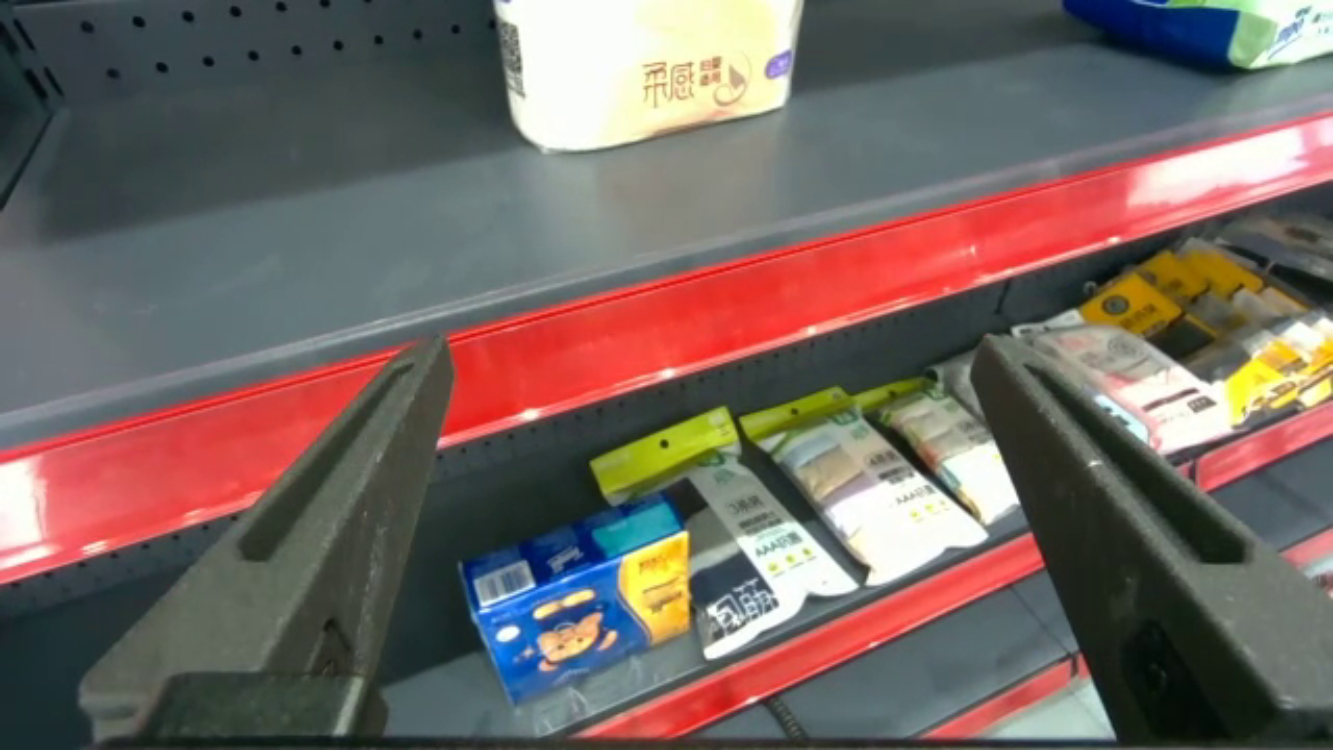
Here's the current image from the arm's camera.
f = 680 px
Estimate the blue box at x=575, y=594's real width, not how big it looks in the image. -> approximately 16.0 cm
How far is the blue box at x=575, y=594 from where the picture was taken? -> approximately 48.7 cm
